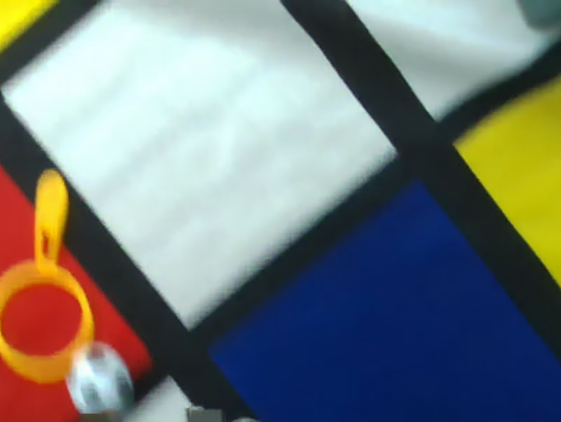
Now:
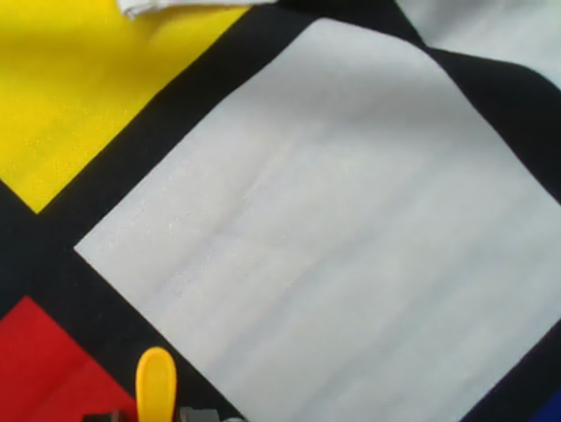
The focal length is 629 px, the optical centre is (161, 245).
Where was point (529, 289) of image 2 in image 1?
[328, 164]
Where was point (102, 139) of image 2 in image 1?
[33, 16]
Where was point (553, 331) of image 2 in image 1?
[342, 197]
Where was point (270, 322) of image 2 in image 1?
[139, 165]
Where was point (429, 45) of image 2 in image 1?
out of view
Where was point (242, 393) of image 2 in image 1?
[113, 213]
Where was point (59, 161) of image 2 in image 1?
[0, 29]
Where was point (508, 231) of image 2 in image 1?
[319, 119]
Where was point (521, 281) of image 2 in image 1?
[323, 157]
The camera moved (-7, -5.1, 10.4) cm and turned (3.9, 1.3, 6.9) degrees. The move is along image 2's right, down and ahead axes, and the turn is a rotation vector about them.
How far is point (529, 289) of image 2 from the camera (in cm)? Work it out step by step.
In image 1: (328, 164)
Lens distortion: small
Without the rotation = (328, 164) rotated by (-3.9, -1.3, -6.9) degrees = (303, 189)
Parallax in x = 303 - 529 = -226 px
Pixels from centre = 303 - 161 = 142 px
Depth = (focal length × move right - pixels from centre × move ahead) / parallax = (629 × (-7) - 142 × 10.4) / (-226) = (-4403 - 1476.8) / (-226) = -5879.8 / (-226) = 26.0 cm
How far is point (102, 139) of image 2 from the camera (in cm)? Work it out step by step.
In image 1: (33, 16)
Lens distortion: small
Without the rotation = (33, 16) rotated by (-3.9, -1.3, -6.9) degrees = (-3, 80)
Parallax in x = -3 - 102 = -105 px
Pixels from centre = -3 - 161 = -164 px
Depth = (focal length × move right - pixels from centre × move ahead) / parallax = (629 × (-7) - (-164) × 10.4) / (-105) = (-4403 - (-1705.6)) / (-105) = -2697.4 / (-105) = 25.7 cm
